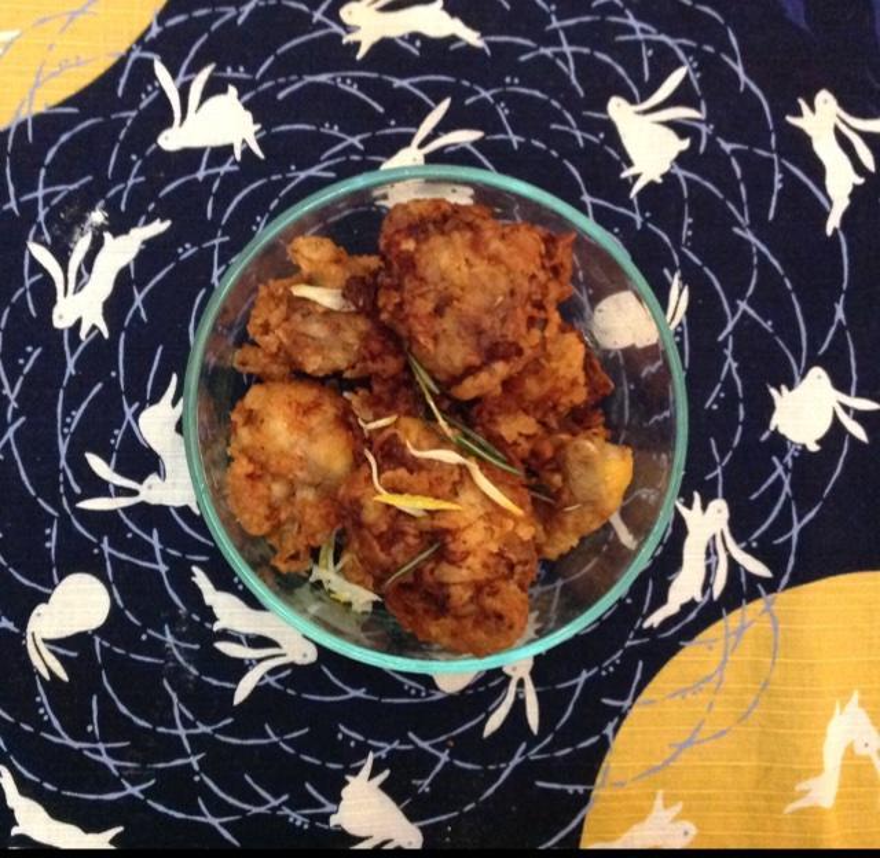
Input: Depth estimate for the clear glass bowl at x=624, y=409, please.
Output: 50.5 cm.
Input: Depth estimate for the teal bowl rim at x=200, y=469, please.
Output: 48.6 cm.
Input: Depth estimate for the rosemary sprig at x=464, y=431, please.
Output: 46.3 cm.
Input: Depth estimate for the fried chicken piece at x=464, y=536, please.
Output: 44.6 cm.
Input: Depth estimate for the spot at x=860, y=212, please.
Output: 52.5 cm.
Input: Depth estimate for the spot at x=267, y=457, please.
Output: 46.8 cm.
